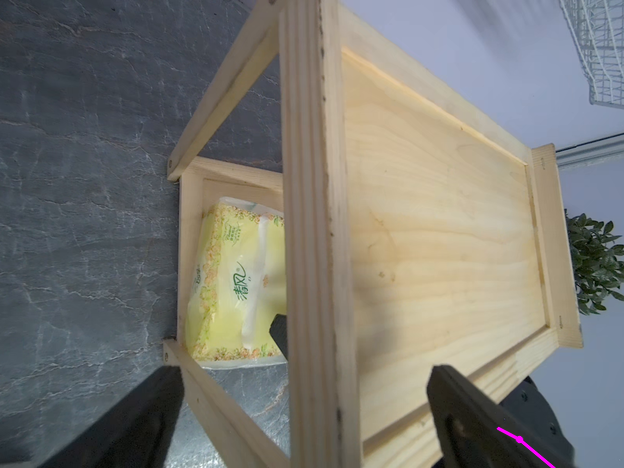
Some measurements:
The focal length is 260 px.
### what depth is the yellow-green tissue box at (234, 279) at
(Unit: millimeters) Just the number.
230

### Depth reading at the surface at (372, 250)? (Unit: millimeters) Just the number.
108

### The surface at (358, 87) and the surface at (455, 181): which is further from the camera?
surface at (455, 181)

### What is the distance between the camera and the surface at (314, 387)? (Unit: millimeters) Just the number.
73

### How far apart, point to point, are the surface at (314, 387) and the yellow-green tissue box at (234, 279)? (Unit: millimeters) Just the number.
171

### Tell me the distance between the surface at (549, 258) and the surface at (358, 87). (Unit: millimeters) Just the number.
261

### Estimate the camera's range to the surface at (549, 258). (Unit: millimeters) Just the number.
257

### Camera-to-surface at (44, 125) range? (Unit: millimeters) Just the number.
200

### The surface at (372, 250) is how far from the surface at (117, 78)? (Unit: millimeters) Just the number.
281

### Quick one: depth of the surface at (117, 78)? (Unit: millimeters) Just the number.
235

